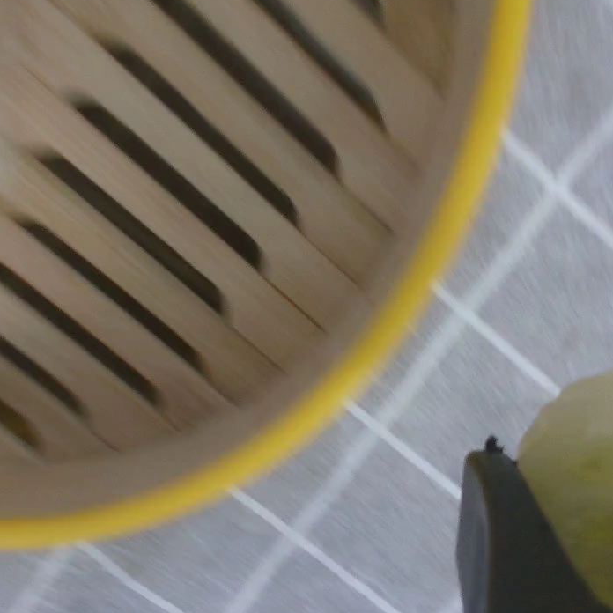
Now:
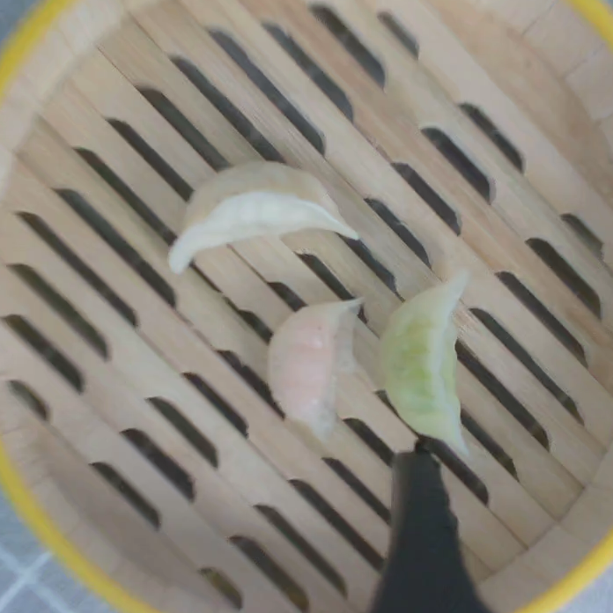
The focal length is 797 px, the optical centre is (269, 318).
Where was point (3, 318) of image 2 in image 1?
out of view
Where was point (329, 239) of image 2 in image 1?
out of view
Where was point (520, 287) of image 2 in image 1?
out of view
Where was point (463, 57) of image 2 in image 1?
out of view
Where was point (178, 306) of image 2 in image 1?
out of view
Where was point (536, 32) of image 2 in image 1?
out of view
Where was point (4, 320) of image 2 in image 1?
out of view
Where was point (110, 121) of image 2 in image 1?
out of view
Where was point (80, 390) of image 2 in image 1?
out of view
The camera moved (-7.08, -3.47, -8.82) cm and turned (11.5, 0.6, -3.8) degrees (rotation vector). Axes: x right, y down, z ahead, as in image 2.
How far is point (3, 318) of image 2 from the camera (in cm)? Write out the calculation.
In image 1: out of view, so can't triangulate
Depth ≈ 25.0 cm
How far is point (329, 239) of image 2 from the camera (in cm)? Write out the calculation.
In image 1: out of view, so can't triangulate
Depth ≈ 25.4 cm
